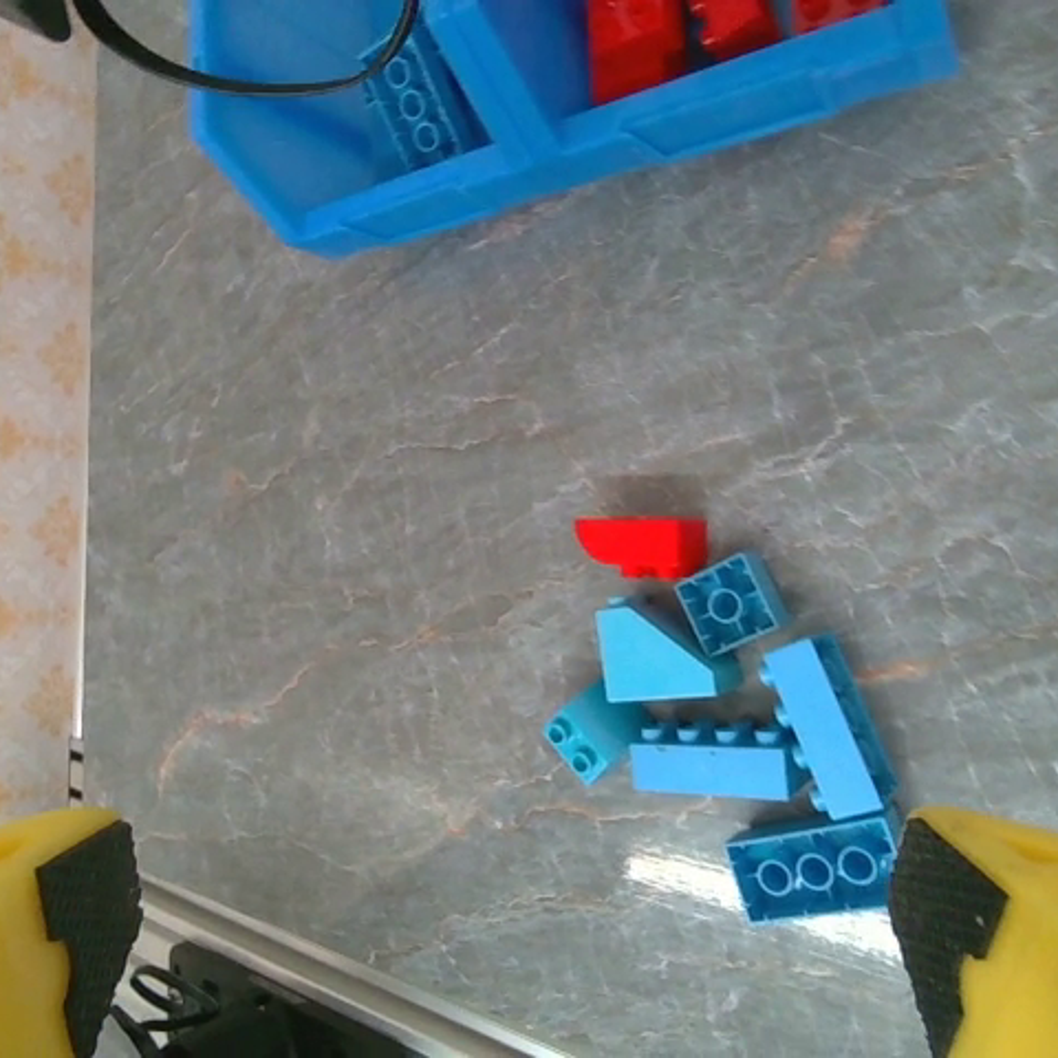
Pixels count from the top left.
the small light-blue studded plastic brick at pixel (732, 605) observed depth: 34.8cm.
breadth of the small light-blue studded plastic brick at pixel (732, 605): 3.6cm.
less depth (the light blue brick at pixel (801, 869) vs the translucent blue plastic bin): The light blue brick.
